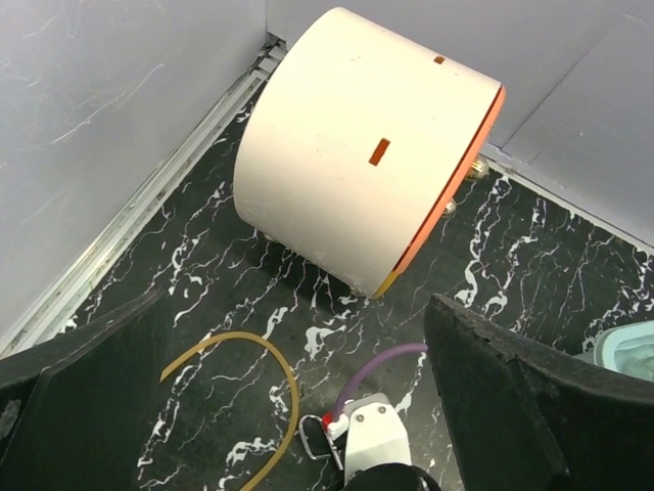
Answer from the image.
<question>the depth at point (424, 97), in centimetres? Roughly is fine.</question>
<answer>about 35 cm</answer>
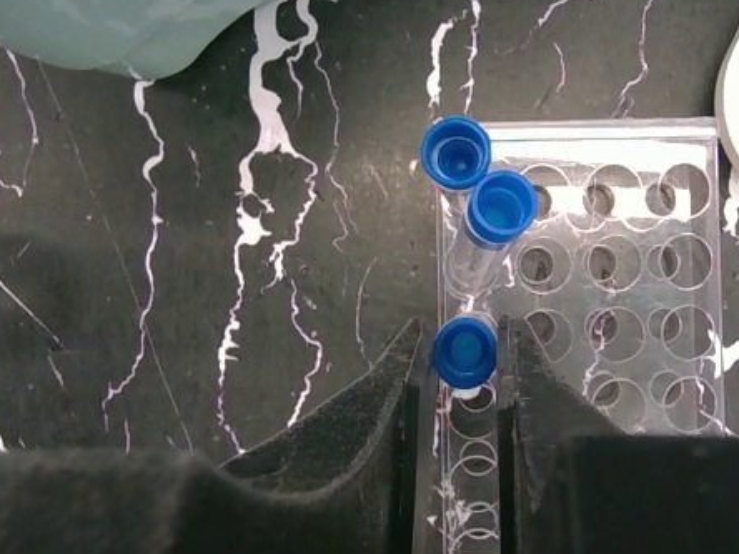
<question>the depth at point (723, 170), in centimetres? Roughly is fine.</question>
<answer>about 21 cm</answer>
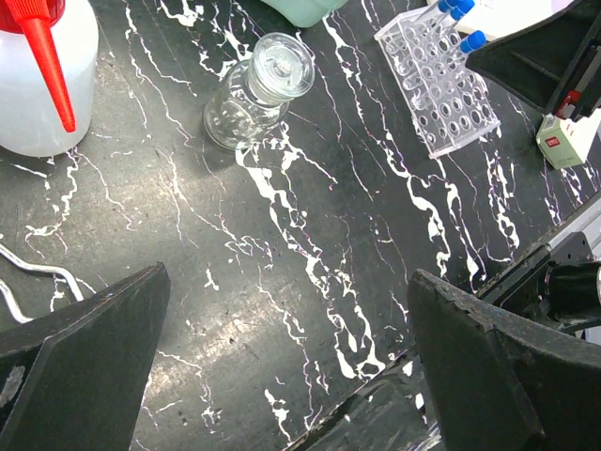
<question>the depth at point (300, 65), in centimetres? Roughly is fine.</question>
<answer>about 23 cm</answer>
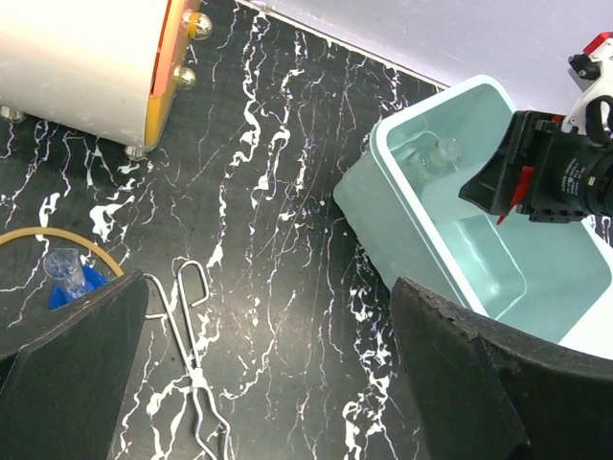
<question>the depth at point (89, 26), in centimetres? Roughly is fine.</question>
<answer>about 25 cm</answer>
